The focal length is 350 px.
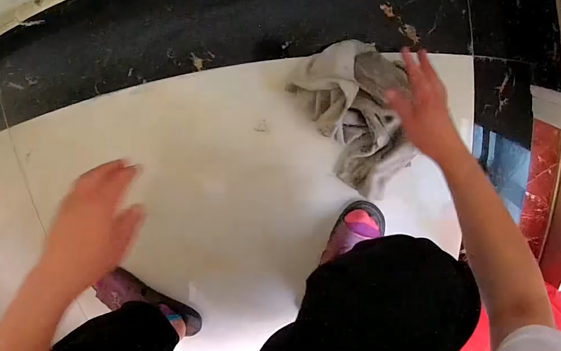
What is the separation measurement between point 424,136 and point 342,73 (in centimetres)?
13.4

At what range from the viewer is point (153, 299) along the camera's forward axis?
1.910ft

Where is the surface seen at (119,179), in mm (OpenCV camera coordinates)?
(-155, 1, 312)

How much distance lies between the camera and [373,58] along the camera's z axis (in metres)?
0.481

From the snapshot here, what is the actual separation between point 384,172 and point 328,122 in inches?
4.97

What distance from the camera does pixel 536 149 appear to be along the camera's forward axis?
0.553m

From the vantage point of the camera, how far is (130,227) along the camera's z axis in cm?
29.5

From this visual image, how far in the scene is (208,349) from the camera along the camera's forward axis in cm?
54.9

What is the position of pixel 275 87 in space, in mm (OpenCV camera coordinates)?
(-5, -130, 499)

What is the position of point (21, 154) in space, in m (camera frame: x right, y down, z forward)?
(-0.466, -0.059, 0.505)

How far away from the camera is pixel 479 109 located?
1.713ft

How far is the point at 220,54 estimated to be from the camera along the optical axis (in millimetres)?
485

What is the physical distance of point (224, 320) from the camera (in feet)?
2.083

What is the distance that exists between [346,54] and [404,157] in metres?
0.185

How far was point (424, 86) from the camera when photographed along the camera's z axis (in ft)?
1.324

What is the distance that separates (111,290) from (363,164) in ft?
1.628
